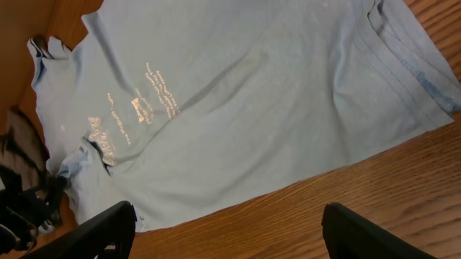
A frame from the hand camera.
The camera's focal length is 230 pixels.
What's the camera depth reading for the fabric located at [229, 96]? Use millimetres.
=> 267
